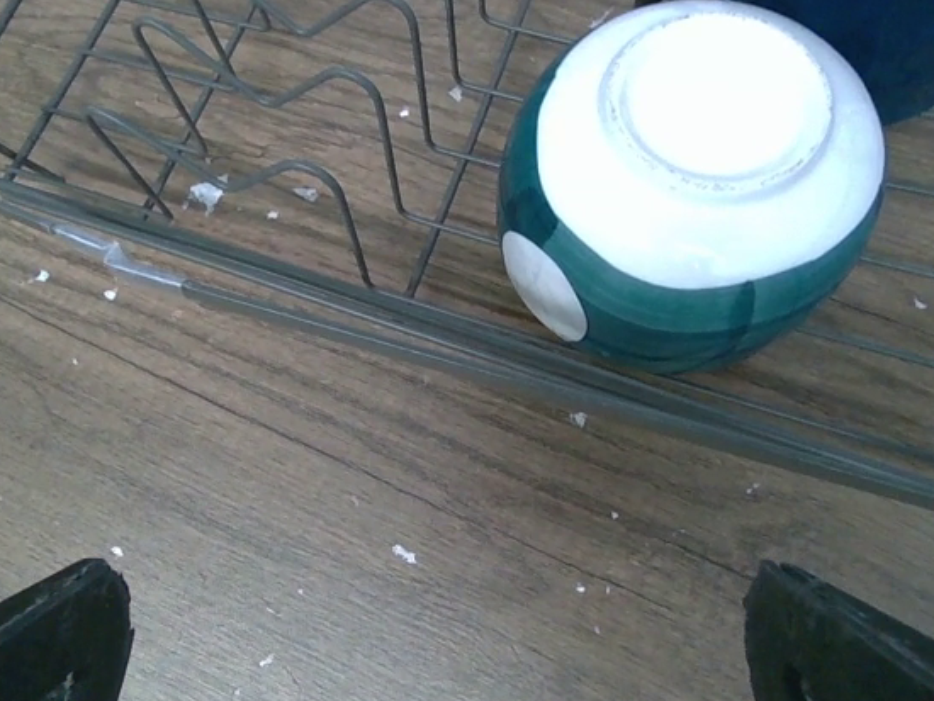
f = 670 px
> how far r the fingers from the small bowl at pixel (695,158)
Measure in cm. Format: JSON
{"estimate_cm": 13.0}
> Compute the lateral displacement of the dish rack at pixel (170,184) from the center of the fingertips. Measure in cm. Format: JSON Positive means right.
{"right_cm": -11.3}
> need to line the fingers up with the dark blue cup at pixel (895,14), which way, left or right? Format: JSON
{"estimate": "right"}
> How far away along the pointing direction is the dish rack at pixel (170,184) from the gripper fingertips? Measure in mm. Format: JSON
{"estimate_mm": 214}
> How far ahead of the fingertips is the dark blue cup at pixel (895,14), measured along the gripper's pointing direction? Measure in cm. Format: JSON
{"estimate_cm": 14.1}
